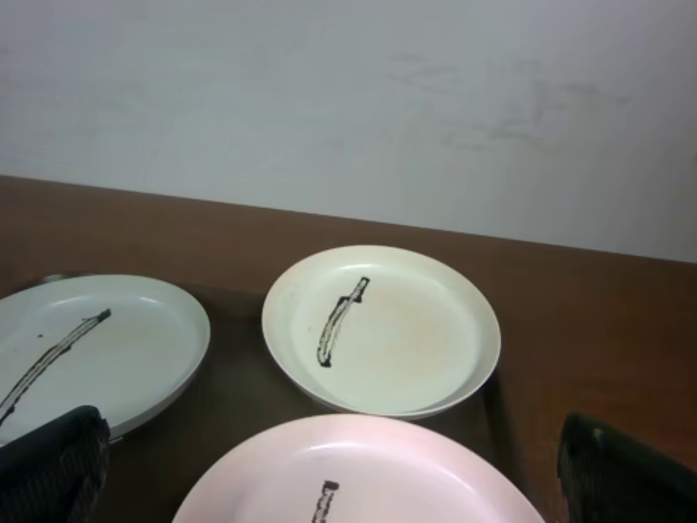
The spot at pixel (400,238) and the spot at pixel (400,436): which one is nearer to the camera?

The spot at pixel (400,436)

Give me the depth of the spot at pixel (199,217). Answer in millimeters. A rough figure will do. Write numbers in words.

Six hundred one millimetres

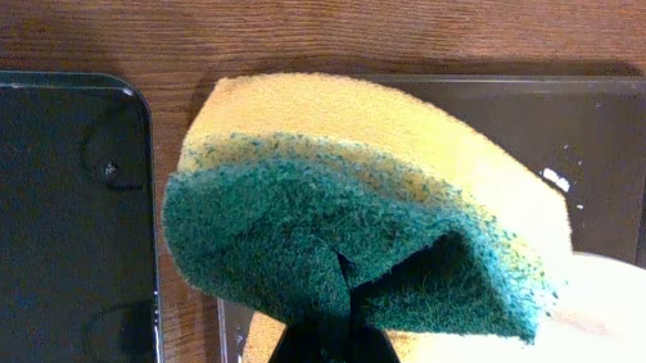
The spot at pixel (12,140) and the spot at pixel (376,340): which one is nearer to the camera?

The spot at pixel (376,340)

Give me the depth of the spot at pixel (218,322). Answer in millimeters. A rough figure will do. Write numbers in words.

Three hundred seven millimetres

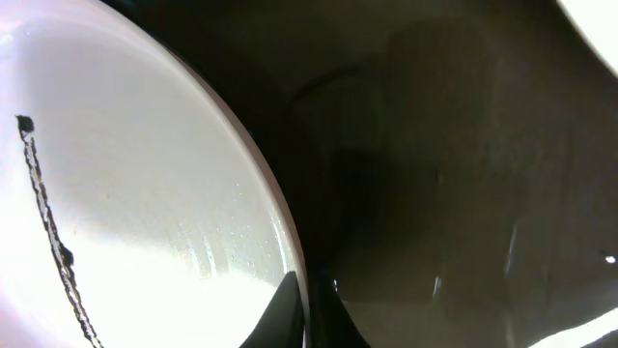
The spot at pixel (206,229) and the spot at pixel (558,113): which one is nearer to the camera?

The spot at pixel (558,113)

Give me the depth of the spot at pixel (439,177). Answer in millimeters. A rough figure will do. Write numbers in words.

Eighty-six millimetres

